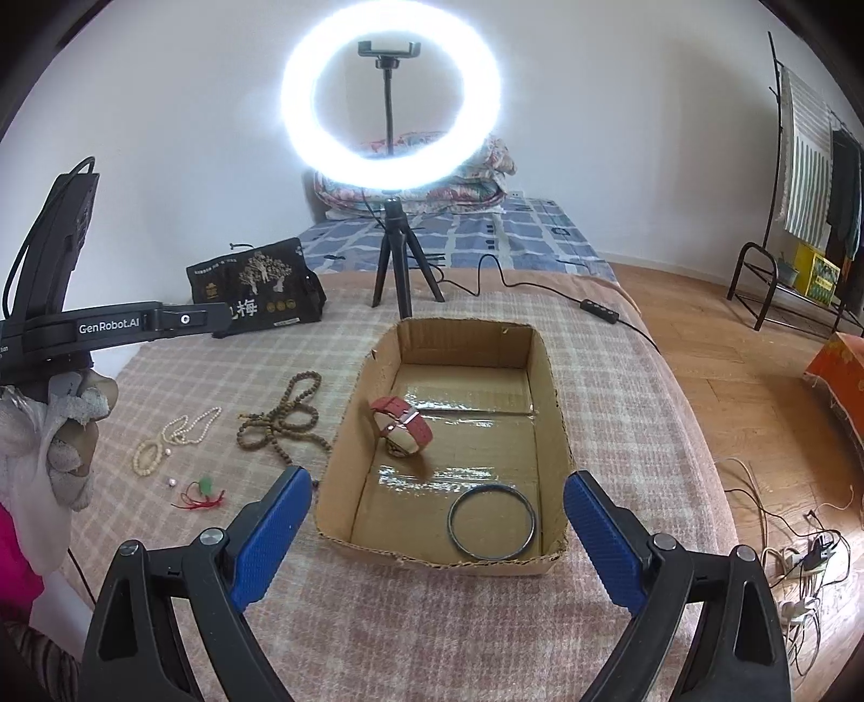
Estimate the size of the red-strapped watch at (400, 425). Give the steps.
True size ~ 6.1 cm
Edge pixels: (383, 396), (417, 452)
Size in the image = sqrt((417 - 383)**2 + (452 - 396)**2) = 66 px
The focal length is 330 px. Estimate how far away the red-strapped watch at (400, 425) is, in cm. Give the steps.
Depth = focal length * true size / size in the image = 330 * 6.1 / 66 = 30.5 cm
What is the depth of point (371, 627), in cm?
18.9
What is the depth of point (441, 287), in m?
0.595
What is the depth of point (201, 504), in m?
0.263
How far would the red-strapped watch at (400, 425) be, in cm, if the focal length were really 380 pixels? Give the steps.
Depth = focal length * true size / size in the image = 380 * 6.1 / 66 = 35.1 cm
